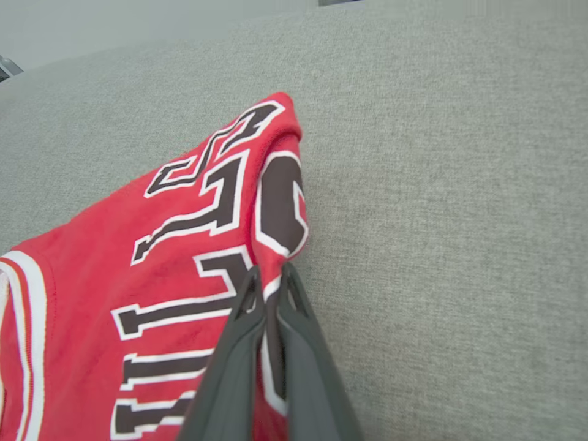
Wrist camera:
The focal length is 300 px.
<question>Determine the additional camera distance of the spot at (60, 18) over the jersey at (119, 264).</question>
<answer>about 53.6 cm</answer>
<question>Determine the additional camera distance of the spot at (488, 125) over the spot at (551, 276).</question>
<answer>about 3.8 cm</answer>
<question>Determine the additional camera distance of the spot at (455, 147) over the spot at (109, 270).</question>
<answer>about 3.8 cm</answer>
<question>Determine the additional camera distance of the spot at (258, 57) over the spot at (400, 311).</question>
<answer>about 12.1 cm</answer>
